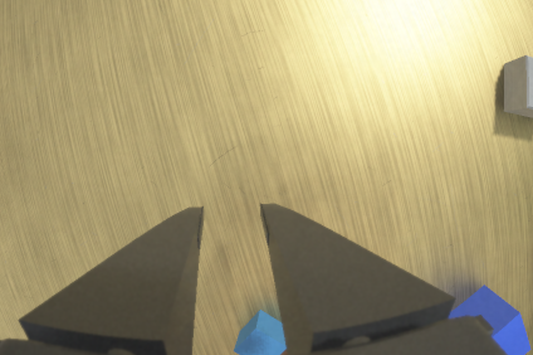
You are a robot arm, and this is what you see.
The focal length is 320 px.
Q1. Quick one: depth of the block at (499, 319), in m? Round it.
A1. 0.12

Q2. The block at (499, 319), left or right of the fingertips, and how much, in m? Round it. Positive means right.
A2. 0.15

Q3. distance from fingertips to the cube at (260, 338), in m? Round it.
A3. 0.09

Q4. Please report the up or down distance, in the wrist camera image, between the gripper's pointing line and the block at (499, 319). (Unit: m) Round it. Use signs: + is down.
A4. 0.07

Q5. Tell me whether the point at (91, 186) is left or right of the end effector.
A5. left

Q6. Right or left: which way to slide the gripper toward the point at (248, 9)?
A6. right

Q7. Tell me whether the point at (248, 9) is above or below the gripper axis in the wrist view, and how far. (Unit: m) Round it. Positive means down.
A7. -0.09

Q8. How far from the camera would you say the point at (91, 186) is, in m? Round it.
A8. 0.20

